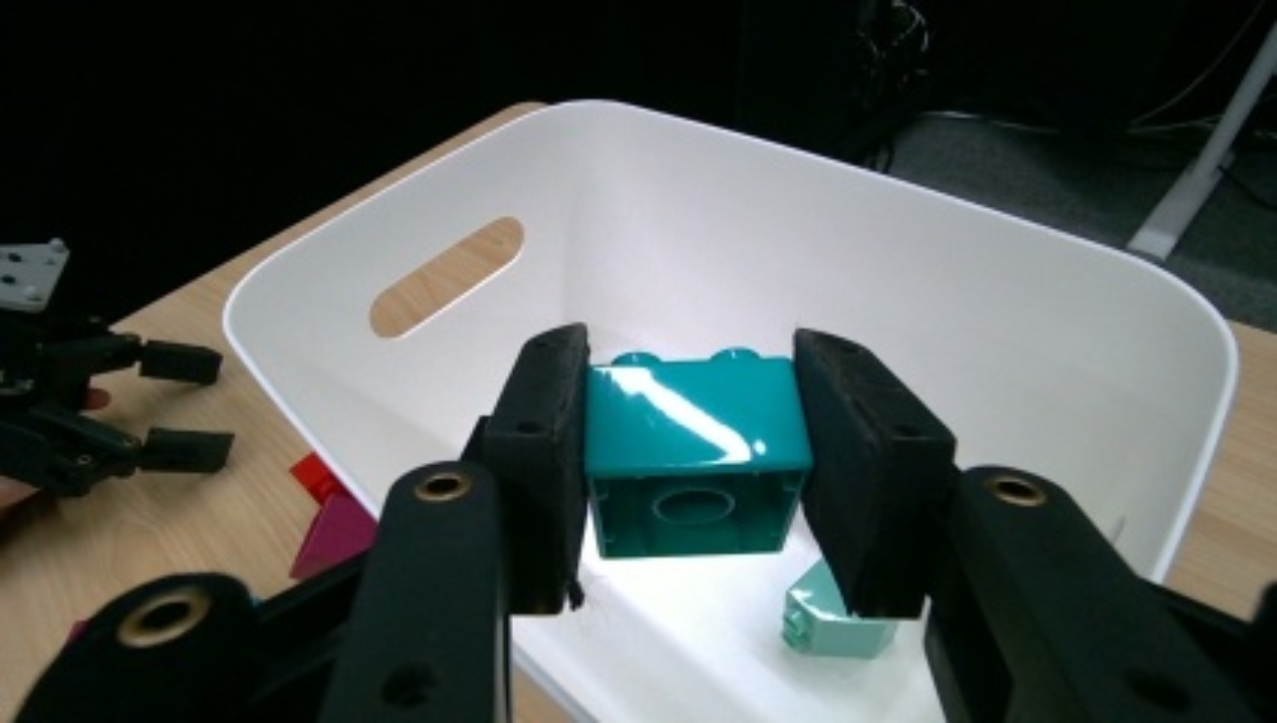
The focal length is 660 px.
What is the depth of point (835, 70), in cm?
138.8
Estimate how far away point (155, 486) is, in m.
0.36
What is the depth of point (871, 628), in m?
0.23
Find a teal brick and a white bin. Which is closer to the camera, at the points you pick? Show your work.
Teal brick: at (691, 453), depth ≈ 9.3 cm
White bin: at (1052, 302), depth ≈ 19.8 cm
Comparison: 9.3 < 19.8
Closer to the camera: teal brick
